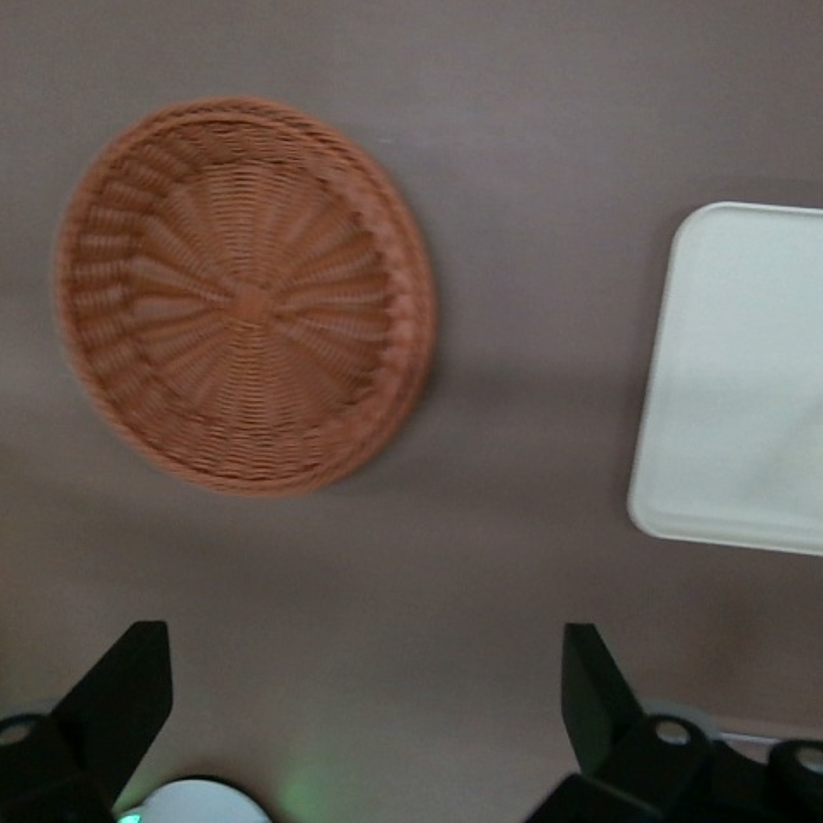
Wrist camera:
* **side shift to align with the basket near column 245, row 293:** 125mm to the left
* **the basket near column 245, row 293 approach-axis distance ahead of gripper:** 386mm
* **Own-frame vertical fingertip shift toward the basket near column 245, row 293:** up
